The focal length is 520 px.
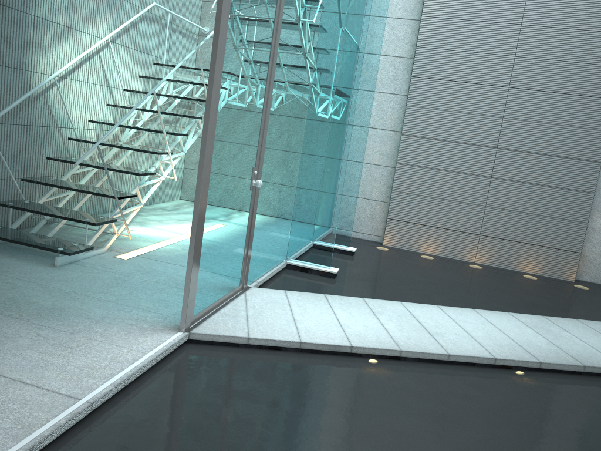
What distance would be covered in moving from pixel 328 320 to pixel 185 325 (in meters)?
0.86

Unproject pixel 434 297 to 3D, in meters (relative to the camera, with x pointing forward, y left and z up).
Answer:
(4.05, -1.04, -0.70)

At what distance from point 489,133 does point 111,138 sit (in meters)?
3.80

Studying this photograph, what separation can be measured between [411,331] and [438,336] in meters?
0.15

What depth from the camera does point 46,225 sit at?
14.1ft

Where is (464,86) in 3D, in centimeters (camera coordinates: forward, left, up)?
(543, -171, 126)

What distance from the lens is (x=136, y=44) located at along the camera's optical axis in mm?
5122

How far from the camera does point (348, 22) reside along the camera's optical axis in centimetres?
398

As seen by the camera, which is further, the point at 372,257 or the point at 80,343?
the point at 372,257

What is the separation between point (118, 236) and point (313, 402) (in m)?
2.66

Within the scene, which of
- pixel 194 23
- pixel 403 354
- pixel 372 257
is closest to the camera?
pixel 403 354

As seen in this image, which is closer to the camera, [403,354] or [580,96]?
[403,354]

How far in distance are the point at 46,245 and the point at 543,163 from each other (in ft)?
15.1

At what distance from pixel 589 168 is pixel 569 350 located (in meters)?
2.75

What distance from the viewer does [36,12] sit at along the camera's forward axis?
12.6 feet

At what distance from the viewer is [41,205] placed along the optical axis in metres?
3.75

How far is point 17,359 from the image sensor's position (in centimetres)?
209

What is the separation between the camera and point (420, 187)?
18.5 feet

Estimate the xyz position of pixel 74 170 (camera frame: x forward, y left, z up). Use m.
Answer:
(4.22, 1.84, 0.30)

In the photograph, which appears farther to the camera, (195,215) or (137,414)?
(195,215)

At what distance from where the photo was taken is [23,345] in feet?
7.25

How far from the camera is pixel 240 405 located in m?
2.10

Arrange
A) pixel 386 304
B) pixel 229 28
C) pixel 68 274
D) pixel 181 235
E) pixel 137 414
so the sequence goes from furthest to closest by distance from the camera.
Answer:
pixel 181 235
pixel 386 304
pixel 68 274
pixel 229 28
pixel 137 414
